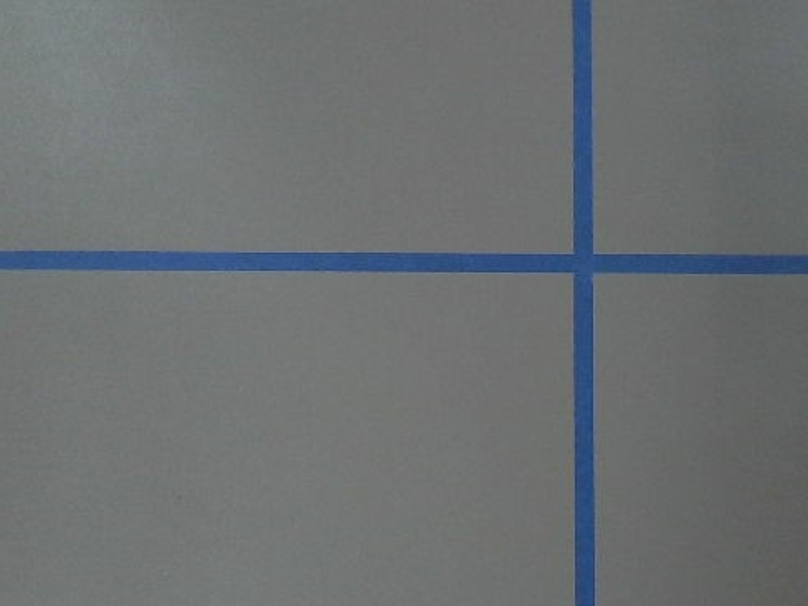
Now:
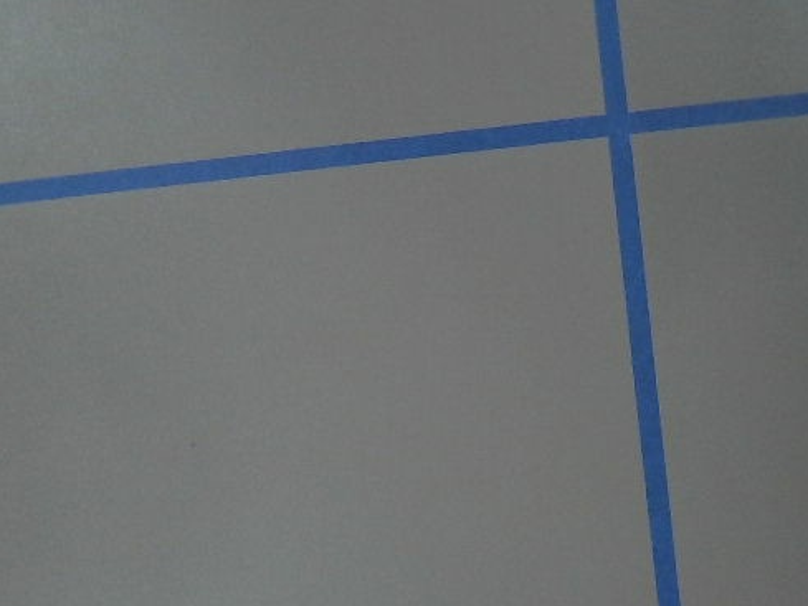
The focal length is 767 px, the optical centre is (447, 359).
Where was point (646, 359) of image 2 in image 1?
[586, 470]
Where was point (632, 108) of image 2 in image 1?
[596, 251]
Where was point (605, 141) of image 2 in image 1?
[571, 275]
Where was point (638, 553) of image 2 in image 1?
out of view
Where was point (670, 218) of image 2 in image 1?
[619, 349]
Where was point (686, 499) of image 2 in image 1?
[609, 600]
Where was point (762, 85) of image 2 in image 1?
[710, 244]
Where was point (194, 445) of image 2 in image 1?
[178, 499]
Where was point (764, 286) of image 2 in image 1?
[696, 418]
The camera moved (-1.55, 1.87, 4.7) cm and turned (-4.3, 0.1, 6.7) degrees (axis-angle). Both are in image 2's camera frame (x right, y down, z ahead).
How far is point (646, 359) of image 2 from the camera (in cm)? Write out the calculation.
Match in image 1: (586, 470)
Lens distortion: small
Corrected for the turn = (586, 470) rotated by (4.3, -0.1, -6.7) degrees = (592, 395)
Shift in x = 592 - 646 = -54 px
Pixels from centre = 592 - 447 = 145 px
Depth = (focal length * move right - pixels from centre * move ahead) / shift = (767 * (-1.55) - 145 * 4.7) / (-54) = (-1188.85 - 681.5) / (-54) = -1870.35 / (-54) = 34.6 cm
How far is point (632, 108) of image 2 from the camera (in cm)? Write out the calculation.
Match in image 1: (596, 251)
Lens distortion: small
Corrected for the turn = (596, 251) rotated by (4.3, -0.1, -6.7) degrees = (580, 175)
Shift in y = 175 - 108 = 67 px
Pixels from centre = 175 - 359 = -184 px
Depth = (focal length * move down - pixels from centre * move ahead) / shift = (767 * 1.87 - (-184) * 4.7) / 67 = (1434.29 - (-864.8)) / 67 = 2299.09 / 67 = 34.3 cm
